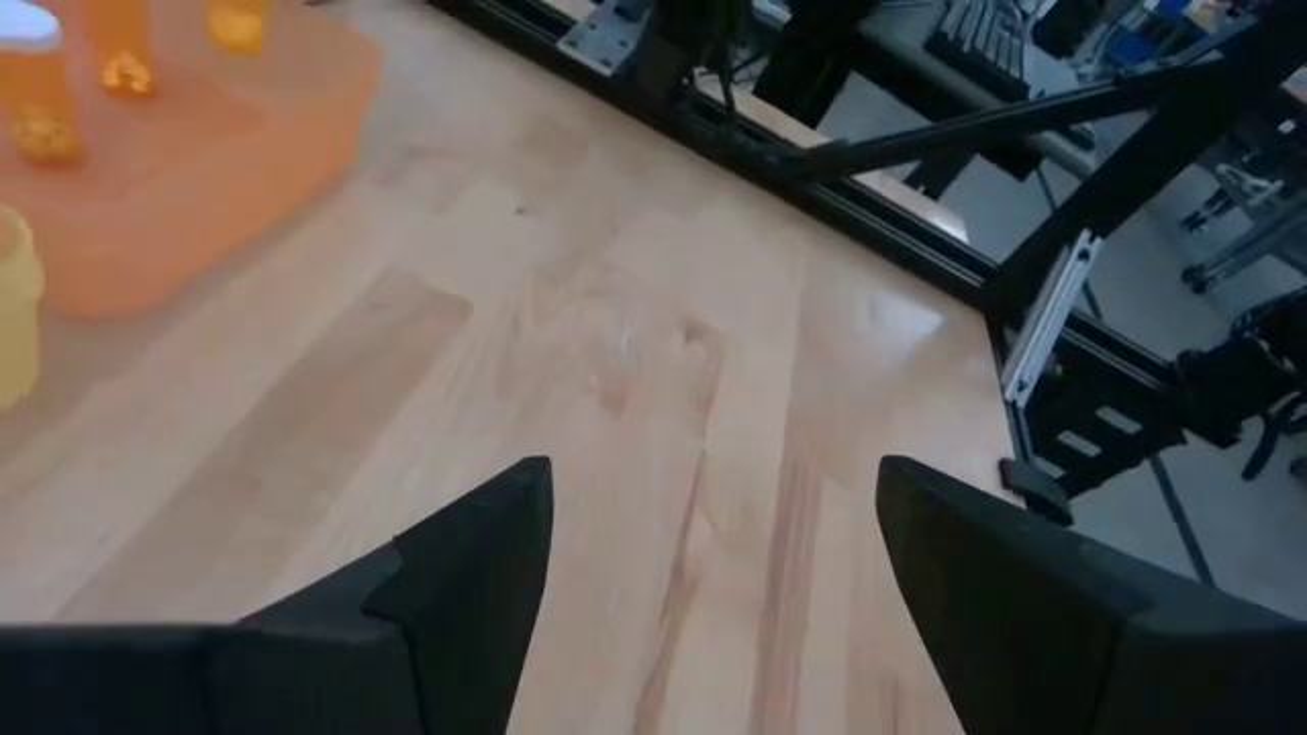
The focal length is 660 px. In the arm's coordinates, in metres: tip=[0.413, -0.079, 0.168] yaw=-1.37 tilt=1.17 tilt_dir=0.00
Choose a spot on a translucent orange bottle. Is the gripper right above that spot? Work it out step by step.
Translucent orange bottle: at (33, 62)
Where the gripper would land: below the image
Error right in the image ≈ -0.229 m
Error up in the image ≈ 0.204 m
Image right, in the arm's axes = (cos(yaw), sin(yaw)) = (cos(-1.37), sin(-1.37)) = (0.199, -0.980)
Image up, in the arm's axes = (-sin(yaw), cos(yaw)) = (0.980, 0.199)
Move = error right × image right + error up × image up = -0.229 × (0.199, -0.980) + 0.204 × (0.980, 0.199) = (0.154, 0.265) m
Goal = tip + move = (0.413, -0.079) + (0.154, 0.265) = (0.567, 0.186) m
Length of the move = √(0.154² + 0.265²) = 0.306 m
Lined up (within 0.02 m)? 0.306 ≥ 0.02, so no
